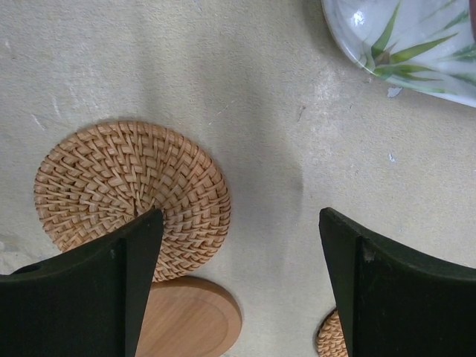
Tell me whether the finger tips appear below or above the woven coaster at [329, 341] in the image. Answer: above
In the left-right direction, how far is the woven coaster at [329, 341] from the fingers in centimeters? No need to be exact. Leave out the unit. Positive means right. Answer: 7
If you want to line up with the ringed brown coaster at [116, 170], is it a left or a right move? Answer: left
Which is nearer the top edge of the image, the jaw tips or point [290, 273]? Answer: the jaw tips
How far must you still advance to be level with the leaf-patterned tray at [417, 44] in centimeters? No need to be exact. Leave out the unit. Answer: 5
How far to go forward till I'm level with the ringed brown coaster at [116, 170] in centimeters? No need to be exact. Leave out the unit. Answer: 1
